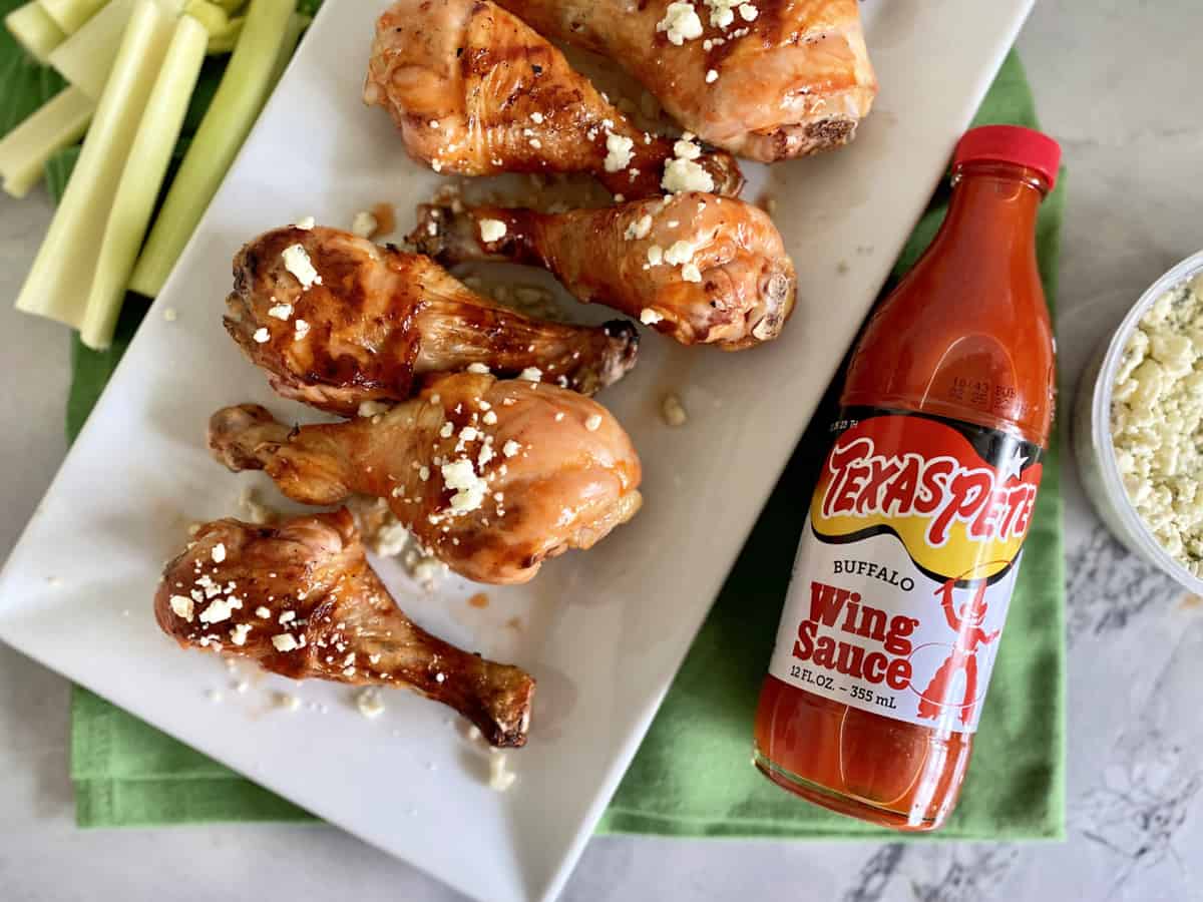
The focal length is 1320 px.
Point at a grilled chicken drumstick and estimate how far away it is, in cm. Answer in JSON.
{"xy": [458, 470], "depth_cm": 36.4}
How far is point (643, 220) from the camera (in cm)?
37.3
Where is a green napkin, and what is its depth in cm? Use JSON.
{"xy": [715, 671], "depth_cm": 42.3}
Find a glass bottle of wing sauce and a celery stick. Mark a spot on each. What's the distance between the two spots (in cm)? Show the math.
Glass bottle of wing sauce: pixel (922, 511), depth ~ 35.7 cm
Celery stick: pixel (142, 179), depth ~ 42.8 cm
Offset in the image plane ~ 25.8 cm
Depth offset = 42.8 - 35.7 = 7.1 cm
Straight-line distance = sqrt(offset in the image plane**2 + depth offset**2) = sqrt(25.8**2 + 7.1**2) = 26.8 cm
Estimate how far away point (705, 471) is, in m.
0.40
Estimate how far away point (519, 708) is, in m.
0.39
